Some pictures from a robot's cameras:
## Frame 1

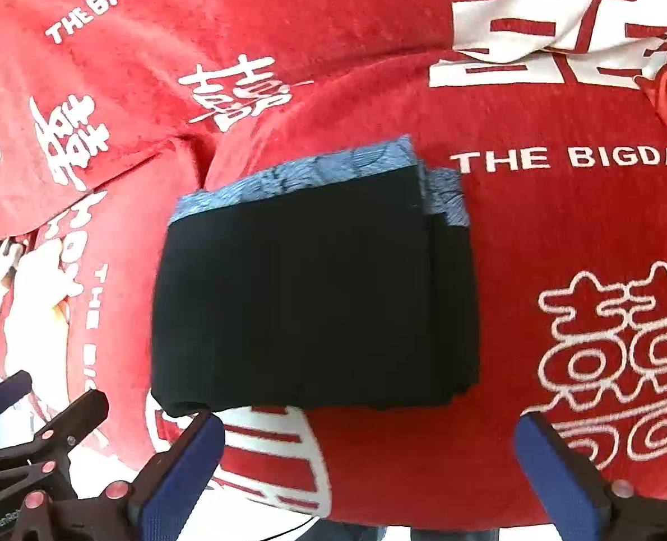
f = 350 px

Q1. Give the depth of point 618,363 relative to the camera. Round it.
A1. 20 centimetres

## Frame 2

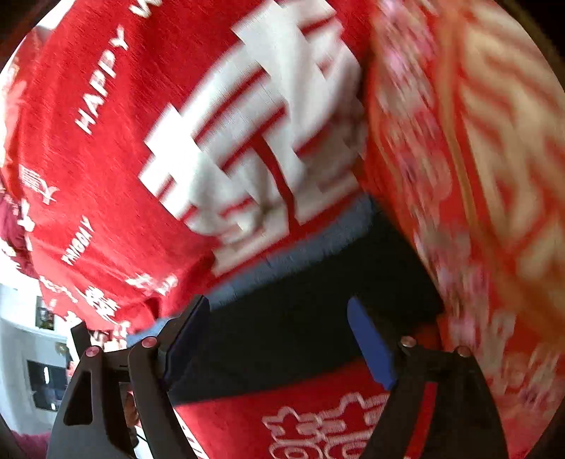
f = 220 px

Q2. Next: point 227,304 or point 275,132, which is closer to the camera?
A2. Point 275,132

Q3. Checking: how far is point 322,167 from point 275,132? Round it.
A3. 8 centimetres

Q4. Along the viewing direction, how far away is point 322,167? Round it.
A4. 26 centimetres

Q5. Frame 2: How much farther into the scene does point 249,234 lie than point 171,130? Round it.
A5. 13 centimetres

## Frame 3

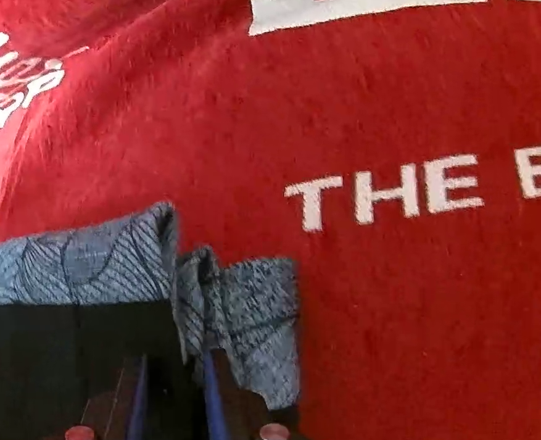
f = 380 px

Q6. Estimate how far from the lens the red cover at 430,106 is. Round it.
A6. 18 centimetres

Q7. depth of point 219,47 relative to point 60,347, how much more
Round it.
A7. 10 centimetres

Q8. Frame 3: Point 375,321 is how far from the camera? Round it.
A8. 16 centimetres

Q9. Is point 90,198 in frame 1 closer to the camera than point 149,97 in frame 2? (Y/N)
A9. N

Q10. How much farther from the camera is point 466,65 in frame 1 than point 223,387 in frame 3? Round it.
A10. 26 centimetres

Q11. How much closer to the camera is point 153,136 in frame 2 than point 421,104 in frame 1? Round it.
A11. 13 centimetres

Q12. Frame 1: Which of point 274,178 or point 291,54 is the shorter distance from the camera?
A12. Point 274,178

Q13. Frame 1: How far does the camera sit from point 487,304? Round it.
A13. 26 centimetres

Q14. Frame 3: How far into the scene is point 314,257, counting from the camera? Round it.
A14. 18 centimetres

